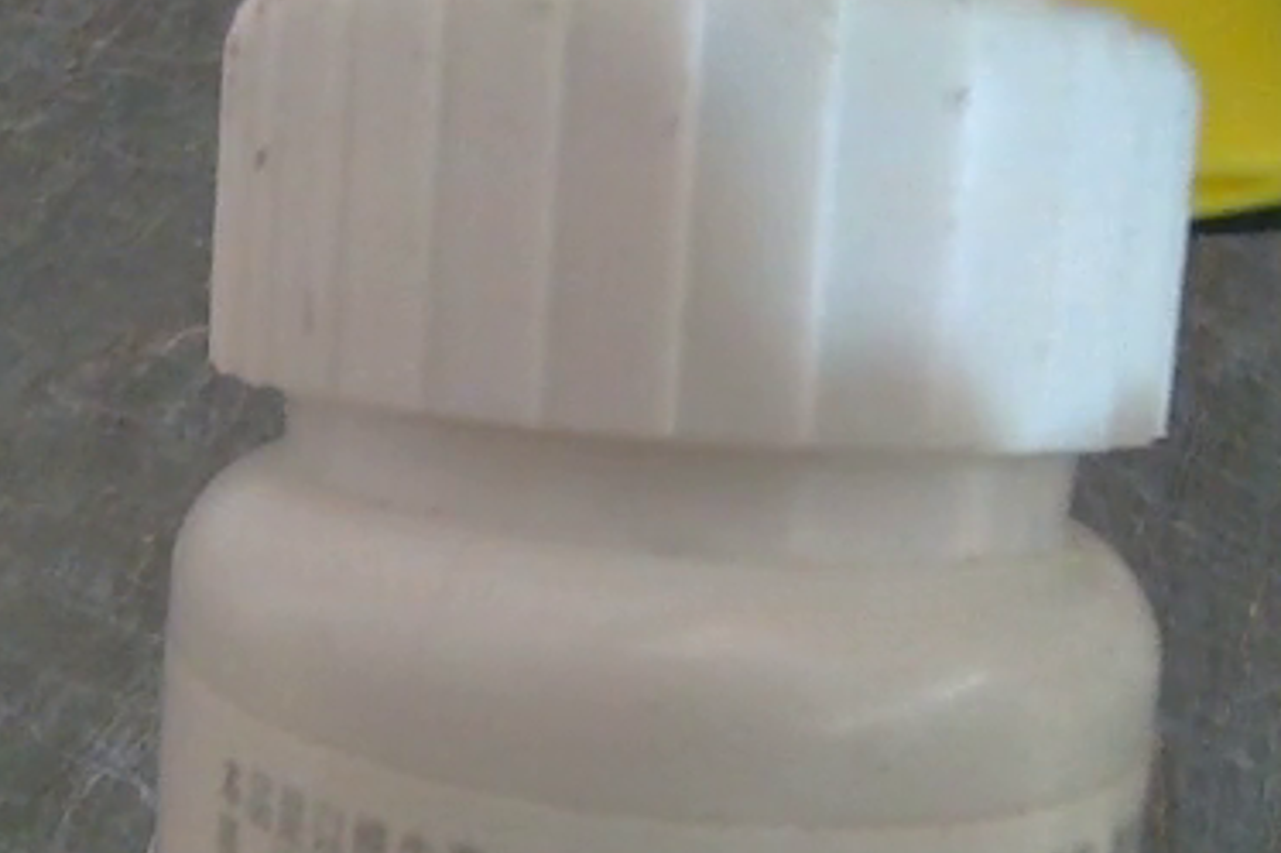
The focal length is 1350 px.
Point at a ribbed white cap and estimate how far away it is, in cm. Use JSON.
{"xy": [642, 190], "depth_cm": 4.8}
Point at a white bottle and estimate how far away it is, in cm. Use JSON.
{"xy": [666, 676], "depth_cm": 4.9}
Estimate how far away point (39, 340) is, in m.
0.349
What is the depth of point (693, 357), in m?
0.049
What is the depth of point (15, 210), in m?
0.373
